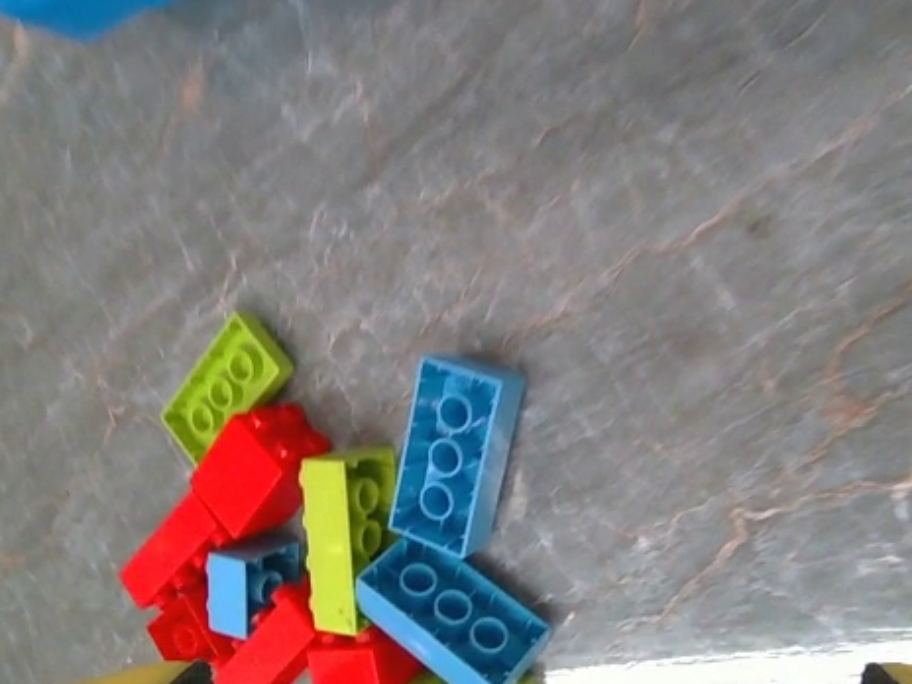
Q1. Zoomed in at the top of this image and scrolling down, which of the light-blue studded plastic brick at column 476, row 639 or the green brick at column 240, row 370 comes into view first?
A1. The green brick

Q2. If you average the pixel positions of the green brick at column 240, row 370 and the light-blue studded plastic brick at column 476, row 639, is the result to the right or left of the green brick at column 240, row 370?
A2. Right

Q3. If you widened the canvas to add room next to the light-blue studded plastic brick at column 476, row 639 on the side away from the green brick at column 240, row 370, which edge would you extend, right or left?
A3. Right

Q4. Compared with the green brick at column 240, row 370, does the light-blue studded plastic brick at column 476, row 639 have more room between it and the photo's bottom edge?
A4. No

